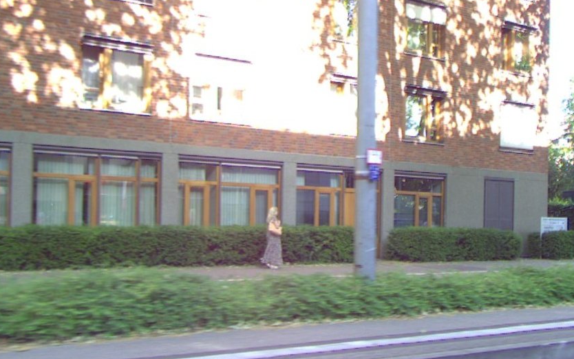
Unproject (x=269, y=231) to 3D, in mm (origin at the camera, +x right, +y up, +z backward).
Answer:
(-489, -1357, -18328)

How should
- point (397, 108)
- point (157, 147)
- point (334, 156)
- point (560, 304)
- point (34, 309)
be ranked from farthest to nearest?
point (397, 108), point (334, 156), point (157, 147), point (560, 304), point (34, 309)

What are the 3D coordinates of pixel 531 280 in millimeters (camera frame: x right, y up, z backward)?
(3789, -1503, -10532)

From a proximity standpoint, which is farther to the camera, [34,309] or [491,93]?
[491,93]

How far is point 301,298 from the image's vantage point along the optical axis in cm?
827

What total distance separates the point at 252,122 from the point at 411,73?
7078mm

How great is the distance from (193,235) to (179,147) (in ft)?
9.96

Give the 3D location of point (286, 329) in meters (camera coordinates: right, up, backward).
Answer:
(-0.01, -1.51, -7.03)

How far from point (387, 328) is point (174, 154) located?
13640 mm

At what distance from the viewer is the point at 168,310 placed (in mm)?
7335

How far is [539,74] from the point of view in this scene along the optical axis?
28.7 metres

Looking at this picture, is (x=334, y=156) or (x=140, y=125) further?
(x=334, y=156)

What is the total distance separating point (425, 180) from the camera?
26307 millimetres

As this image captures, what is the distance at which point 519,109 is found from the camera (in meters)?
27.9

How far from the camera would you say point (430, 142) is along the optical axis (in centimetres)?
2530

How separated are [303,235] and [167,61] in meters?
6.34

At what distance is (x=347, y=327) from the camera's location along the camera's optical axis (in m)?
7.51

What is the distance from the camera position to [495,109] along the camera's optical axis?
2727cm

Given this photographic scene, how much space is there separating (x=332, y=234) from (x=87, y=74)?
27.5 feet

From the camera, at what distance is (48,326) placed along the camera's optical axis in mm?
6637

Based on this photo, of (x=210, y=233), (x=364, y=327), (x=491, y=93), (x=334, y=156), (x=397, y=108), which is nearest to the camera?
(x=364, y=327)

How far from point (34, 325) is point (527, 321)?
5.37 m

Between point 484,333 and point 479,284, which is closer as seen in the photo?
point 484,333
